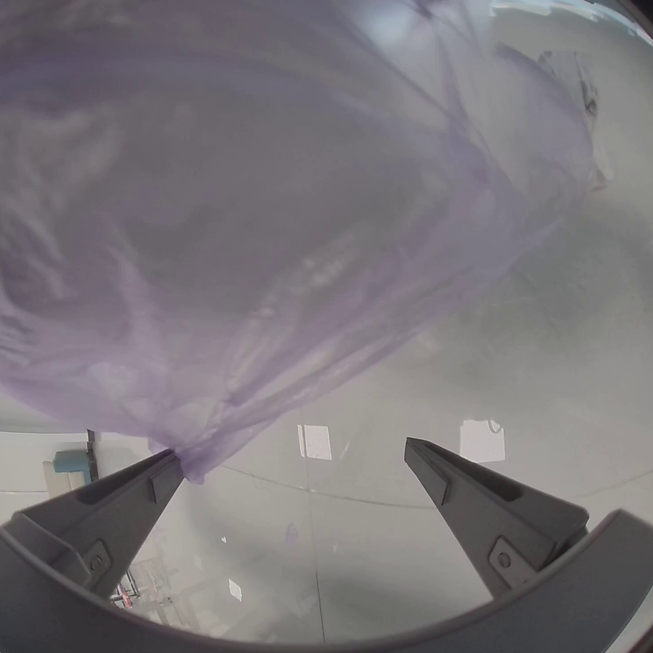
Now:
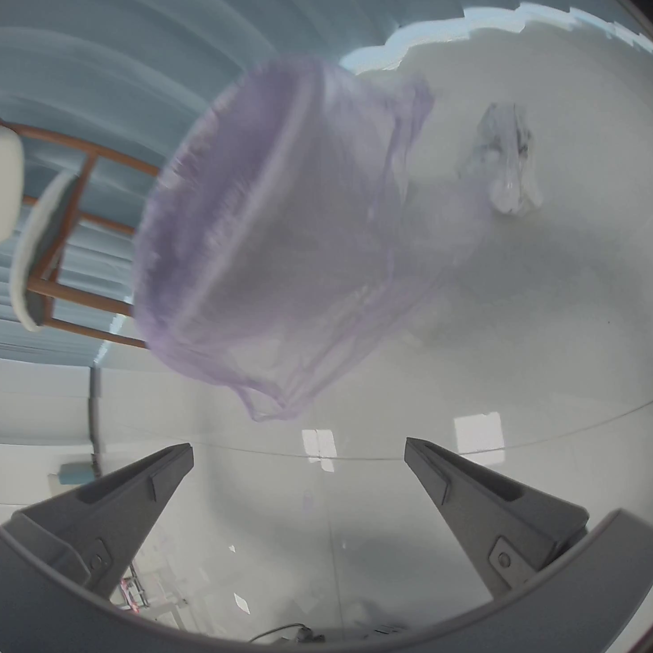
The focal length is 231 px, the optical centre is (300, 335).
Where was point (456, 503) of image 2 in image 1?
on the gripper
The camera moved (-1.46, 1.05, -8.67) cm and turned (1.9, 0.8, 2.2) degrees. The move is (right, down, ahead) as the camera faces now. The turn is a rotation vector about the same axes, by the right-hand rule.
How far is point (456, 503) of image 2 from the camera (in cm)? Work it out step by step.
In image 1: it moves with the camera, so can't triangulate
Depth by eye ≈ 5.6 cm
